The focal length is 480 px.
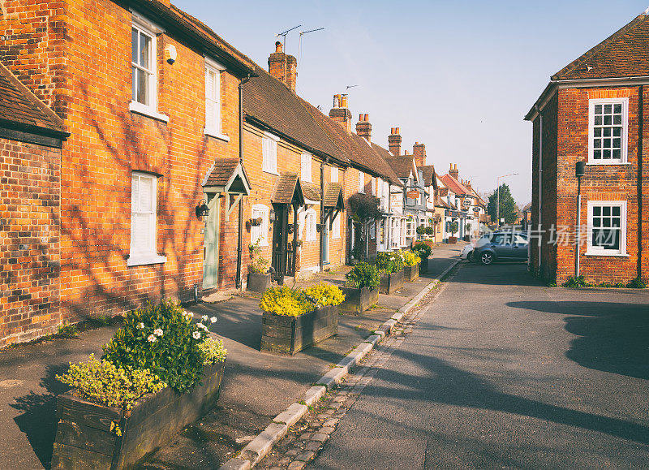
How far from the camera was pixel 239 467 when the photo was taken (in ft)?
13.3

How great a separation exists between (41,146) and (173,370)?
16.6 ft

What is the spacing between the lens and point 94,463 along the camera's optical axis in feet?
12.1

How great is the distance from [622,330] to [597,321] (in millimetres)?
1034

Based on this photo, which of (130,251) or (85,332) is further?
(130,251)

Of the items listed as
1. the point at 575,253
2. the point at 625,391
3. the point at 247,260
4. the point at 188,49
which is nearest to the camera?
the point at 625,391

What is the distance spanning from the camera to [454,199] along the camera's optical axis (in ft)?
259

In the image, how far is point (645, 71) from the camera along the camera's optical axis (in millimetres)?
16578

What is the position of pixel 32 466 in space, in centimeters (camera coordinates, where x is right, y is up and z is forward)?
(-235, -186, 382)

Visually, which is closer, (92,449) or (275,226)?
(92,449)

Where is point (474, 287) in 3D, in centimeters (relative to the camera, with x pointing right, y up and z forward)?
(574, -202, 1823)

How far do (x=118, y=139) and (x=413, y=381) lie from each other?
22.2 ft

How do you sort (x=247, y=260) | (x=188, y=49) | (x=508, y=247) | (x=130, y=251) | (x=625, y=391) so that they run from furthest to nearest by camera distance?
1. (x=508, y=247)
2. (x=247, y=260)
3. (x=188, y=49)
4. (x=130, y=251)
5. (x=625, y=391)

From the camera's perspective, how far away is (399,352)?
849 cm

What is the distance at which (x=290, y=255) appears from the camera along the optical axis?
57.3ft

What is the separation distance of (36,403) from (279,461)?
269cm

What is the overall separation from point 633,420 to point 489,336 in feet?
14.6

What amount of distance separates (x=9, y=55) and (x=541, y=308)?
43.5 feet

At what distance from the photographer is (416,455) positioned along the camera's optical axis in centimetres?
443

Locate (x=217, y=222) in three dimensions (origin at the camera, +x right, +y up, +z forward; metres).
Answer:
(-2.88, 0.35, 12.83)

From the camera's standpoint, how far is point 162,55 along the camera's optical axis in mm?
10234

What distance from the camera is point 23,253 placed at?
707 centimetres

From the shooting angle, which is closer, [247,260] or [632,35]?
[247,260]
